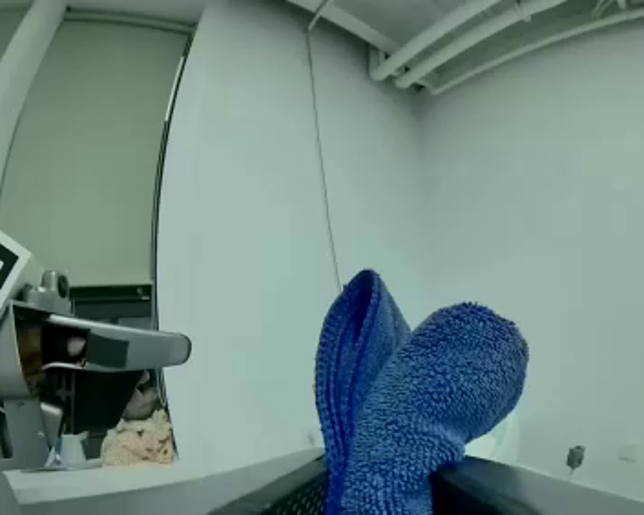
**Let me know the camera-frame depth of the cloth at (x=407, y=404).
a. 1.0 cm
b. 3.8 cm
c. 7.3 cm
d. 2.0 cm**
c

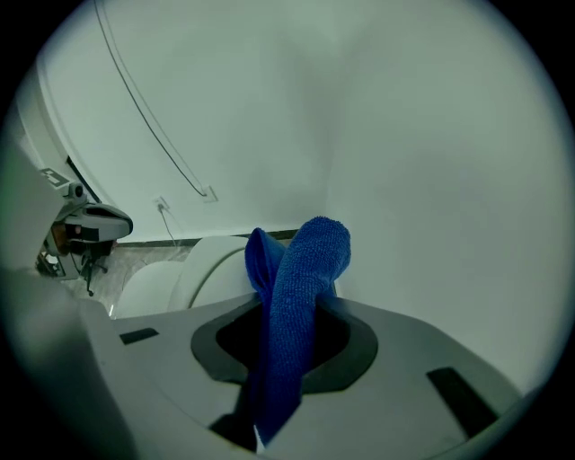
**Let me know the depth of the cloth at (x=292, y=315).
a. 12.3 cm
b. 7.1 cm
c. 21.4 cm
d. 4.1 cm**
b

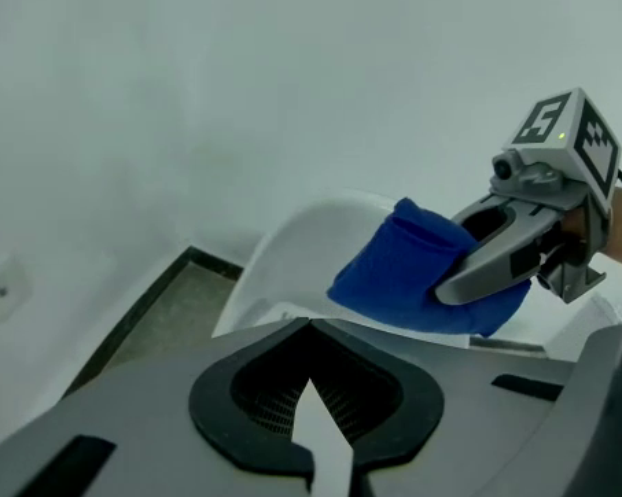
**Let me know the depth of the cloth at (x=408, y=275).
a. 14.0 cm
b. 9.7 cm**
a

